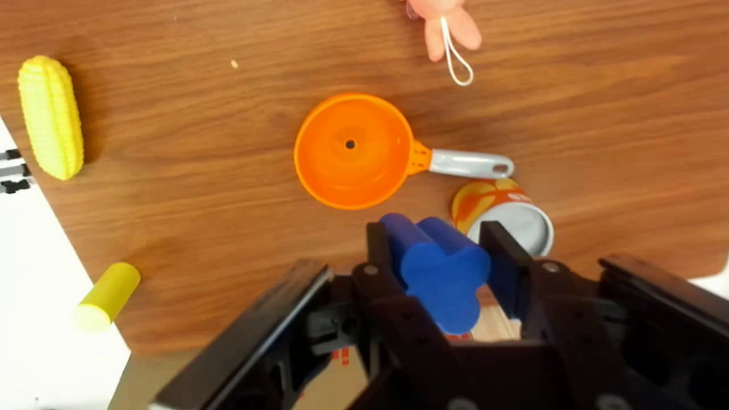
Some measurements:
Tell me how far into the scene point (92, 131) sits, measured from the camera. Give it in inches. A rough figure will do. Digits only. 13
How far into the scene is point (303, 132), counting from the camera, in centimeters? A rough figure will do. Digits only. 30
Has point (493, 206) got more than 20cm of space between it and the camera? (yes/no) yes
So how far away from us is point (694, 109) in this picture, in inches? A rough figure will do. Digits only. 13
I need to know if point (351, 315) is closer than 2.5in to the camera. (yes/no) no
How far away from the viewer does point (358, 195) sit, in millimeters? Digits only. 330
